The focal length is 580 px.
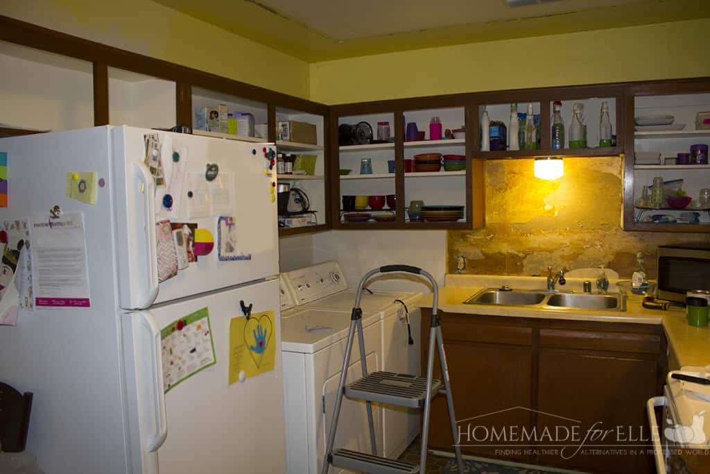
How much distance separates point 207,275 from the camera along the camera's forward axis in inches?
77.2

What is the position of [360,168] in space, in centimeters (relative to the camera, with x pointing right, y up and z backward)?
(4, 48, -402)

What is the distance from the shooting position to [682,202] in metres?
3.26

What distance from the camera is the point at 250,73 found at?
11.7 ft

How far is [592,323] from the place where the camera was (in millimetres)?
3033

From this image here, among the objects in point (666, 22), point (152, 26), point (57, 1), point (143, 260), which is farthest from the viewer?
point (666, 22)

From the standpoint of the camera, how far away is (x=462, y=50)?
12.5 ft

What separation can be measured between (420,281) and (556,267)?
89cm

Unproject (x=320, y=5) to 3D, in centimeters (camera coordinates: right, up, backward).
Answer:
(-17, 116, -290)

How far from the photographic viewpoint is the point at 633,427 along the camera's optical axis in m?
3.01

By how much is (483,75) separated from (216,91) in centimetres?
183

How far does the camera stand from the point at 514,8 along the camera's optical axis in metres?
3.01

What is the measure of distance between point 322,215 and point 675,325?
2.15 meters

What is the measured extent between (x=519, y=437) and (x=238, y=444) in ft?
5.87

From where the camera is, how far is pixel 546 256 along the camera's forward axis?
12.3ft

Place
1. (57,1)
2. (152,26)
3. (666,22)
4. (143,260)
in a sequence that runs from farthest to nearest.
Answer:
(666,22) → (152,26) → (57,1) → (143,260)

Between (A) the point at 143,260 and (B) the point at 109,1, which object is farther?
(B) the point at 109,1

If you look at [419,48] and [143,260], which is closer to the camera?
[143,260]

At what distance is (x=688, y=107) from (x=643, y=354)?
4.95ft

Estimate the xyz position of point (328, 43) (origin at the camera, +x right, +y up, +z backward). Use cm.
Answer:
(-17, 123, -368)

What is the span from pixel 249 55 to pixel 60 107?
4.82ft

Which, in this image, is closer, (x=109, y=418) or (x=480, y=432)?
(x=109, y=418)

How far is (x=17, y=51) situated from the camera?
2.07 metres
